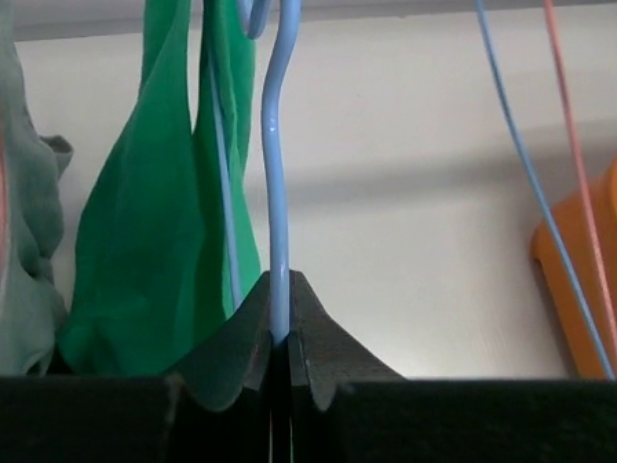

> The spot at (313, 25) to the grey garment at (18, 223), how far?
0.506 metres.
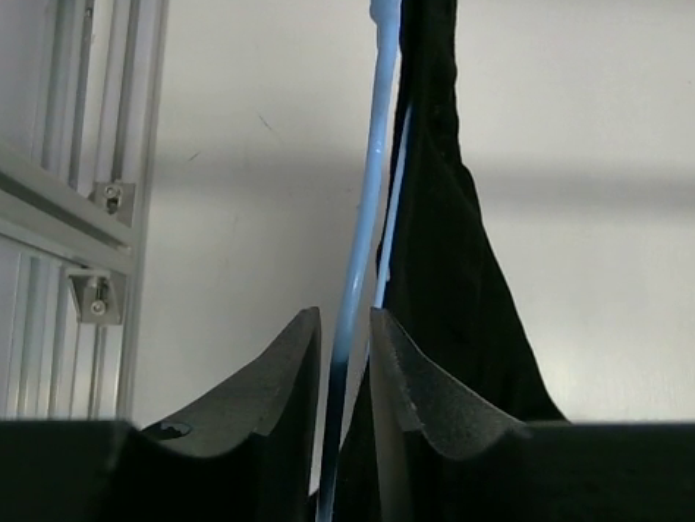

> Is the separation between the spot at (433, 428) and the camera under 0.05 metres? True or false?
False.
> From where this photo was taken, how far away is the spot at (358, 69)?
0.564 metres.
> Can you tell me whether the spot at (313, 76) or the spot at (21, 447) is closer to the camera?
The spot at (21, 447).
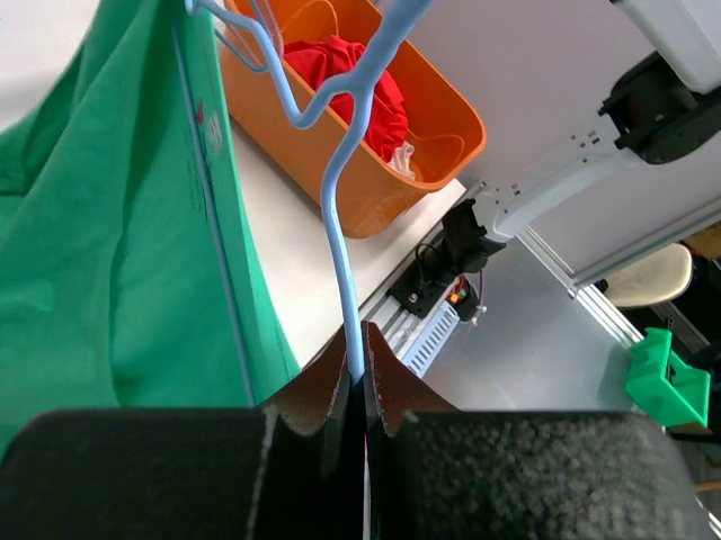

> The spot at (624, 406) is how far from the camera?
0.825 metres.
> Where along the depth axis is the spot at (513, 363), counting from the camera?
0.733 metres.
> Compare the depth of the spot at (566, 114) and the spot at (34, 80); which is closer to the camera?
The spot at (34, 80).
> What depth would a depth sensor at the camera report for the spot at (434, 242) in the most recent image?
0.746 metres.
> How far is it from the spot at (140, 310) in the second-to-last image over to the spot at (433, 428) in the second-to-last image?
0.481 metres.
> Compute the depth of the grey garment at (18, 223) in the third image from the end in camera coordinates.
0.293 metres.
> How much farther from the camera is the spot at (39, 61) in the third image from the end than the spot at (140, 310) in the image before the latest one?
0.090 metres.
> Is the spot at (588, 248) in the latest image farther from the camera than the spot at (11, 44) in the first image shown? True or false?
True.
